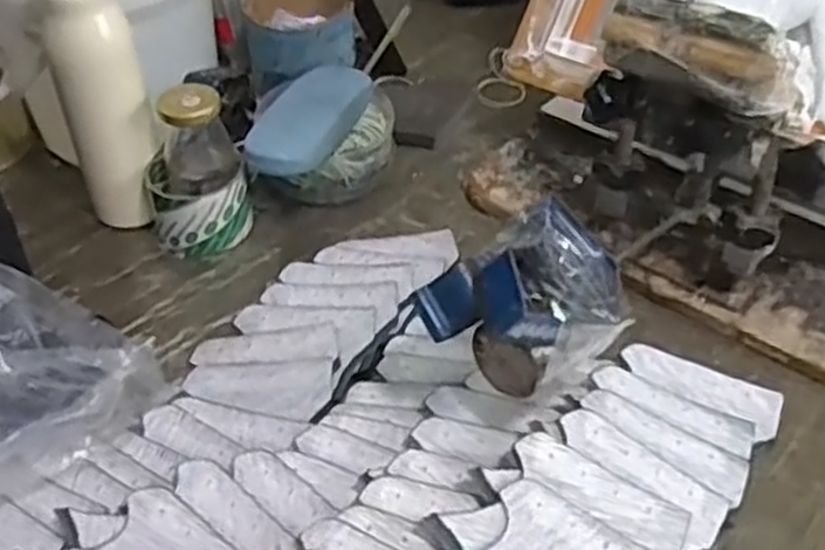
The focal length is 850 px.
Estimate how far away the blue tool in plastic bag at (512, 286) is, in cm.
49.5
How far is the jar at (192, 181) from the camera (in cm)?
69.5
